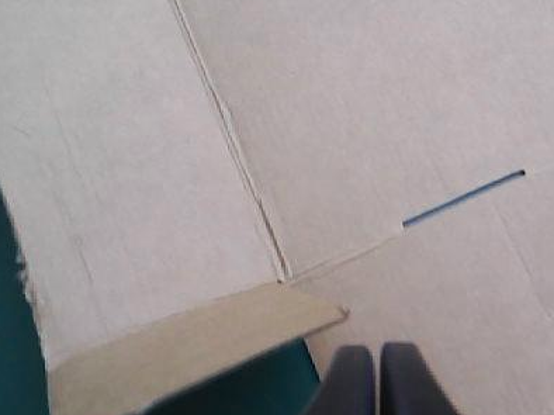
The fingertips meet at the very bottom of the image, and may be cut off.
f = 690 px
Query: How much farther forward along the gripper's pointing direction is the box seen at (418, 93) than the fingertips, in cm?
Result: That'd be 21.6 cm.
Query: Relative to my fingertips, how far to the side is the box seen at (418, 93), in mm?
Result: 22 mm right or so.
